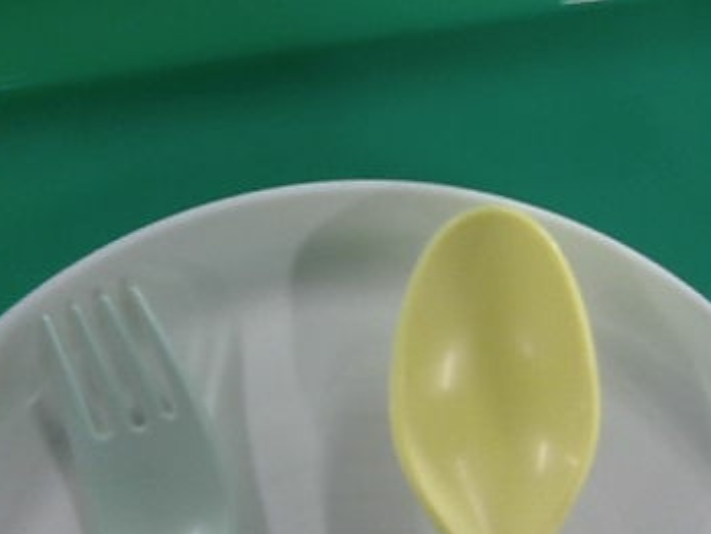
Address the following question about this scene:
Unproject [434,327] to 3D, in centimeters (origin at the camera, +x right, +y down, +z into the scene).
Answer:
(1.4, 1.0, 16.1)

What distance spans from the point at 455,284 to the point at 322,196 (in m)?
0.03

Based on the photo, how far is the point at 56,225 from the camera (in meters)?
0.19

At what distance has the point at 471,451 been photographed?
0.16 m

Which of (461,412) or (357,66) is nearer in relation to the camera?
(461,412)

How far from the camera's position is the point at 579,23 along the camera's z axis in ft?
0.62

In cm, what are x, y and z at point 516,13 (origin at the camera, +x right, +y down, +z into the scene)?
(3.3, -5.1, 18.7)

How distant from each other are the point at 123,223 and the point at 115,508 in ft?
0.17

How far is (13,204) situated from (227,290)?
1.84 inches

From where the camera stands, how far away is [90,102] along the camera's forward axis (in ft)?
0.62

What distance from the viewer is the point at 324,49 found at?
7.42 inches

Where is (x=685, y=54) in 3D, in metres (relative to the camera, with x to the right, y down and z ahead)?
(0.067, -0.044, 0.187)

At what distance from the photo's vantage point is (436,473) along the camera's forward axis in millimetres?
156

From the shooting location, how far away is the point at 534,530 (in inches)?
5.98

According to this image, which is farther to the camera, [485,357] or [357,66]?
[357,66]

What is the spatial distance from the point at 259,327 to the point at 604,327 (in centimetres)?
6.5

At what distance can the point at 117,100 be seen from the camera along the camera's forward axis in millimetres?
189

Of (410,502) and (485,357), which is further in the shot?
(410,502)

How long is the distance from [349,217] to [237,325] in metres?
0.03

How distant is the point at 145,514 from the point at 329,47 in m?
0.09

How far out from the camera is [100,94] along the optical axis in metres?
0.19
